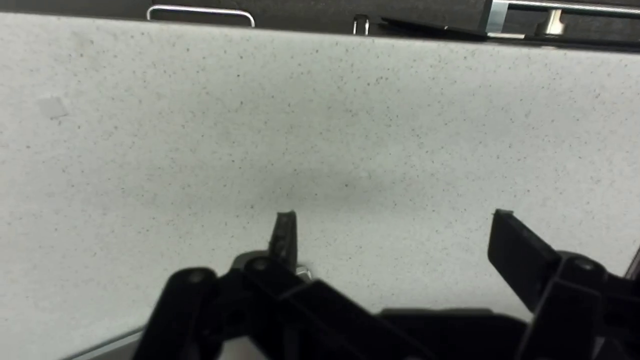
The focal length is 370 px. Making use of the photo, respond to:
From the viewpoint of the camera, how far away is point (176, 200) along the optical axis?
328mm

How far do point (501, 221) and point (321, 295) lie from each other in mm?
95

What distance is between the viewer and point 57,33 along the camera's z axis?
26.6 cm

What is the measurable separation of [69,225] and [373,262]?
0.287 meters

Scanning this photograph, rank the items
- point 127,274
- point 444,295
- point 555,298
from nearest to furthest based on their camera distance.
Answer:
point 555,298 < point 127,274 < point 444,295

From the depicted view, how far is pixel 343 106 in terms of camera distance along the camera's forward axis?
0.302 metres

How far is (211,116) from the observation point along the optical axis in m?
0.299

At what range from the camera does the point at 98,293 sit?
1.200 ft

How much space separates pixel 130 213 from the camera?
33.1cm

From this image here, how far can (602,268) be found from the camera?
114 mm

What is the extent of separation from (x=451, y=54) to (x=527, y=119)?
9.3cm

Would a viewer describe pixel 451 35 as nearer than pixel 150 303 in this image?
No

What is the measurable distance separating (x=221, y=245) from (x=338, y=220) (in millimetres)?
115

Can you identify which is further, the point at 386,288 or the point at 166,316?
the point at 386,288

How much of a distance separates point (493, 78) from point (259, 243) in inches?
9.93

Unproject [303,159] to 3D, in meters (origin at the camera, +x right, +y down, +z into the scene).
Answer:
(-0.016, -0.019, 0.320)

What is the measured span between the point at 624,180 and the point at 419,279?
0.216m

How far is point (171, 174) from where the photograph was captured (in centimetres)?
31.8

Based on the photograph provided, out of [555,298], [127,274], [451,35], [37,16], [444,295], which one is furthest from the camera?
[451,35]

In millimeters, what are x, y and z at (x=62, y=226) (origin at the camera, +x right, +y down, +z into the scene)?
(-234, 41, 332)

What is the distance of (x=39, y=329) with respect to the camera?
380 mm

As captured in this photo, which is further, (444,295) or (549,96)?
(444,295)

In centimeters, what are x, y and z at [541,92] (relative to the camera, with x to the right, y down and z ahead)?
(18.3, -7.5, 30.7)
